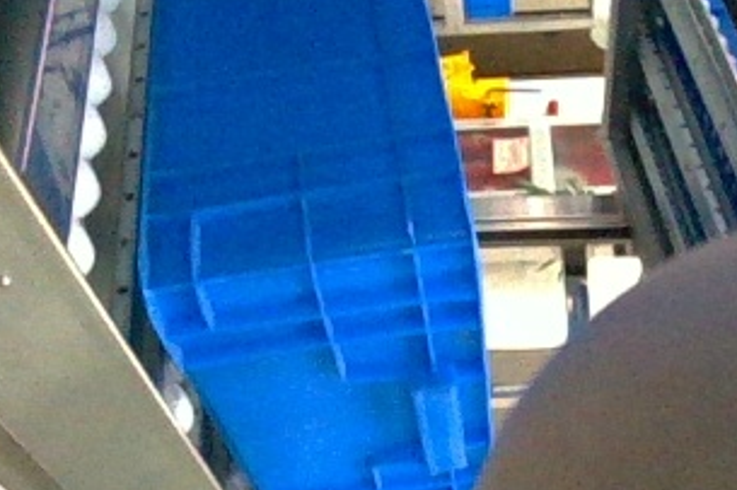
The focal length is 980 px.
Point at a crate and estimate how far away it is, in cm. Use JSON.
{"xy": [312, 276], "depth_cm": 45.5}
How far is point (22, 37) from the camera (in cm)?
34.4
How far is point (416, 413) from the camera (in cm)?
54.9
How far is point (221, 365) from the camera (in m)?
0.48
